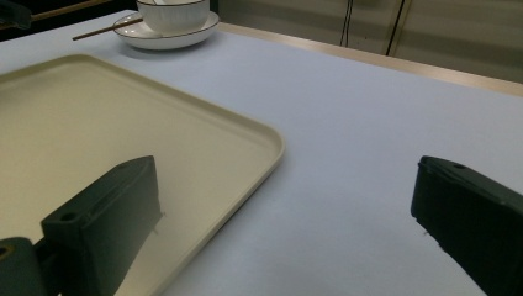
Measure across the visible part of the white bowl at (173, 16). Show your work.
True span ≈ 9.4 cm
Edges: (143, 17), (206, 17)
Span in the image = 206 − 143 = 63 px
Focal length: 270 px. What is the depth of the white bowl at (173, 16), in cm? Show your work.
Distance = focal length × true span ÷ span in the image = 270 × 9.4 ÷ 63 = 40.3 cm
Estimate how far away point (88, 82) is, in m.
0.347
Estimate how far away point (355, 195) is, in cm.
21.0
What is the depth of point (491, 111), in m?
0.297
